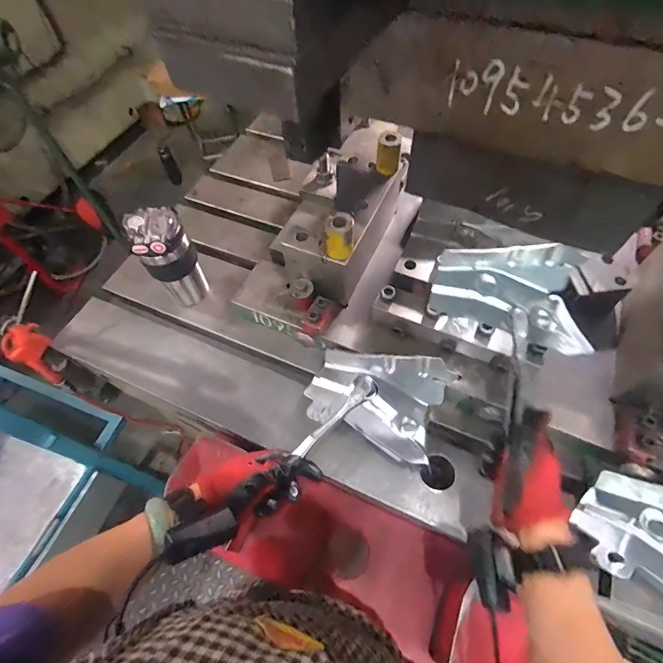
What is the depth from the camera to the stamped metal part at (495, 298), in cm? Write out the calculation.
Edge pixels: (436, 259), (588, 258)
Actual span across the view ≈ 20.6 cm
Span in pixels = √((588 - 436)² + (259 - 258)²) = 152 px
Focal length ≈ 380 px
Depth = focal length · actual span / span in pixels = 380 · 20.6 / 152 = 51.5 cm
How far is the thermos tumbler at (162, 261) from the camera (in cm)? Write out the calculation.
Edge pixels: (140, 208), (194, 306)
Actual span across the view ≈ 18.6 cm
Span in pixels = √((194 - 140)² + (306 - 208)²) = 112 px
Depth = focal length · actual span / span in pixels = 380 · 18.6 / 112 = 63.1 cm
